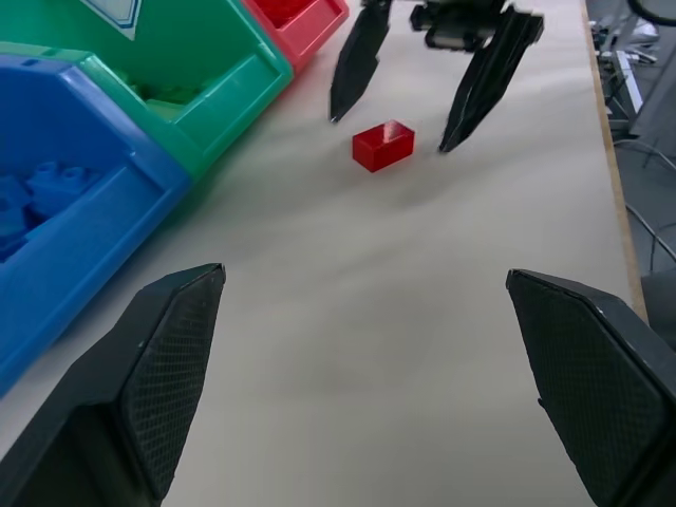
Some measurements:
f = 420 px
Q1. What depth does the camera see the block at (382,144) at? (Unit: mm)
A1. 231

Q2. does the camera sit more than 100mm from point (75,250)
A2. Yes.

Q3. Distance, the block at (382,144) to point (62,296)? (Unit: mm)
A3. 167

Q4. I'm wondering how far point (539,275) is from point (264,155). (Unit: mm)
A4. 198

